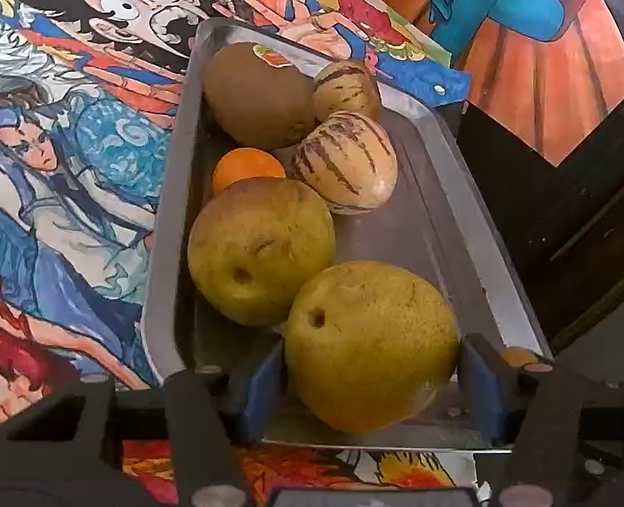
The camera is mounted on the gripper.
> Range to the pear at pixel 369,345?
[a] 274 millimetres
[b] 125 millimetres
b
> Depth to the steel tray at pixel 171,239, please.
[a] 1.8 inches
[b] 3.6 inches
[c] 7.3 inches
c
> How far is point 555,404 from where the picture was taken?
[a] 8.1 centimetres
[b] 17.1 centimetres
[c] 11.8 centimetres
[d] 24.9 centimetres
a
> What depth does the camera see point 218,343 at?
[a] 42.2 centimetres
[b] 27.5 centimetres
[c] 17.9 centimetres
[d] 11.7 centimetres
c
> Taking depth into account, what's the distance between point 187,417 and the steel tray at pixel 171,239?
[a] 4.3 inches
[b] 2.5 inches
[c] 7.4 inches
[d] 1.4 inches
a
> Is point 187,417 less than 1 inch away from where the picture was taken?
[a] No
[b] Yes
a
